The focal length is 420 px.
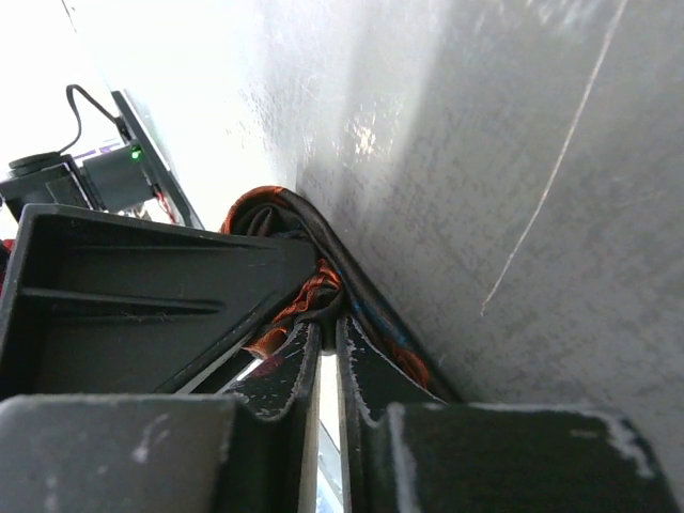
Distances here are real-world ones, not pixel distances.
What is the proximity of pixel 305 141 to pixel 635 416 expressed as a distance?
10.0 centimetres

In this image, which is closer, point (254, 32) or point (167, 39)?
point (254, 32)

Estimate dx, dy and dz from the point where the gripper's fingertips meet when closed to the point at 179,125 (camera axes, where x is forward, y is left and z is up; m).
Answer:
(0.124, 0.103, 0.108)

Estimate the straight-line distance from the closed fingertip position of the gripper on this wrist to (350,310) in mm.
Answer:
18

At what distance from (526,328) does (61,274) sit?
116mm

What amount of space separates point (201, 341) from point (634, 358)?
0.099 metres

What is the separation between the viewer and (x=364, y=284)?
12.5cm

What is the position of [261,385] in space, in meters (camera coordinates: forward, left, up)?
(0.081, 0.016, -0.024)

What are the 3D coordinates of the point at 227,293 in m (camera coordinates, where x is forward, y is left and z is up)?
(0.123, 0.034, -0.010)

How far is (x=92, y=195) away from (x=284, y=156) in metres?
0.368

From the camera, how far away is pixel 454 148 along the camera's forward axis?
0.073 meters

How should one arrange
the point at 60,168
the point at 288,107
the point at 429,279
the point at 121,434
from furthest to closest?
the point at 60,168 → the point at 288,107 → the point at 429,279 → the point at 121,434

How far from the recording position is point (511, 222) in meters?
0.070

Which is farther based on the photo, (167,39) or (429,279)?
(167,39)

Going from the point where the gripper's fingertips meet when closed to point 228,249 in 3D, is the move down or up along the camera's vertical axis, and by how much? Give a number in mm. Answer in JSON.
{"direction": "up", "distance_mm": 23}

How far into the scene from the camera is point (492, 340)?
88 mm

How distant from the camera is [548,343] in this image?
0.075 metres

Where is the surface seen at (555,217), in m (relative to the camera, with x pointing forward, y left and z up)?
(0.062, -0.032, 0.006)

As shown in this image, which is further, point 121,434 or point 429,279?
point 429,279

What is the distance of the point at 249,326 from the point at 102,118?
1.553ft

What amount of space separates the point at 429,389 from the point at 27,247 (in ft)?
0.355

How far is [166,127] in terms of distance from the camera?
322 mm

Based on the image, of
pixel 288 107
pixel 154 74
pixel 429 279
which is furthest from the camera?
pixel 154 74

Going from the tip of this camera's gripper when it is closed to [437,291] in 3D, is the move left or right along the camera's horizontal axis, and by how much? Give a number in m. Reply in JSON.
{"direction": "right", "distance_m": 0.026}

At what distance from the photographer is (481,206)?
7.4 centimetres

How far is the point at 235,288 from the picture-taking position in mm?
124

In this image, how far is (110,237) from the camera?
0.386 ft
